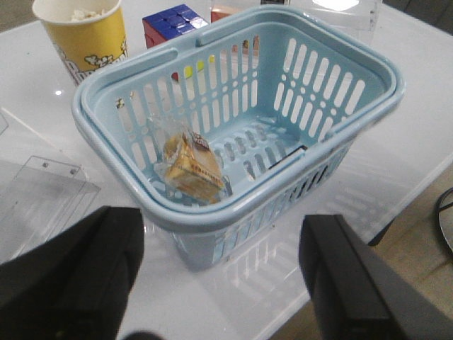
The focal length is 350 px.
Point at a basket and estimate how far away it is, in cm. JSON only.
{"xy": [274, 129], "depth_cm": 56.8}
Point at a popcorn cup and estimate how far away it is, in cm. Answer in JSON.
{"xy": [85, 28], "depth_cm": 46.1}
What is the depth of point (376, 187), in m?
0.508
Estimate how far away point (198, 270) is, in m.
0.427
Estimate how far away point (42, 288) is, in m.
0.072
